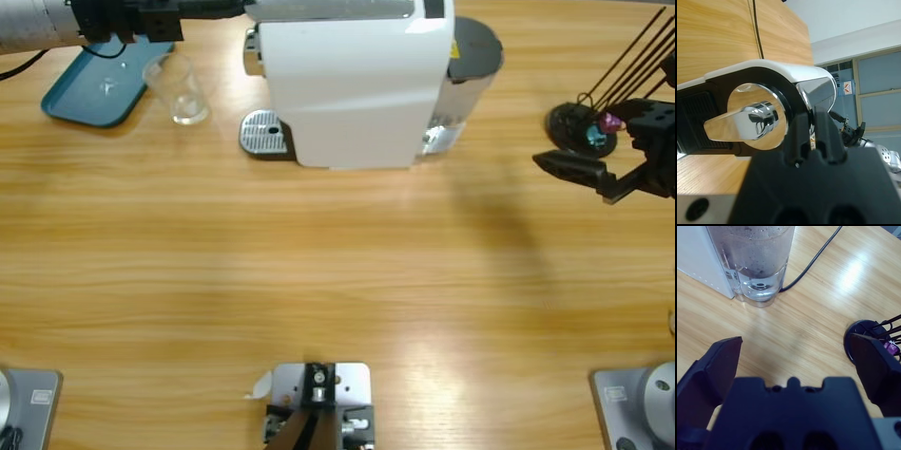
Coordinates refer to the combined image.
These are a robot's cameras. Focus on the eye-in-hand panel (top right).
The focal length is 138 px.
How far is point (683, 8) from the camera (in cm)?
22.0
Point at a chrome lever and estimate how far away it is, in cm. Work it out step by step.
Location: (748, 122)
Opposite edges: (708, 137), (777, 114)
Span in pixels = √((777 − 708)² + (137 − 114)²) = 73 px
Physical span ≈ 6.0 cm
Depth = focal length × physical span ÷ span in pixels = 138 × 6.0 ÷ 73 = 11.3 cm
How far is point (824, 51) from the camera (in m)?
2.215
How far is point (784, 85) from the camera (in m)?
0.122
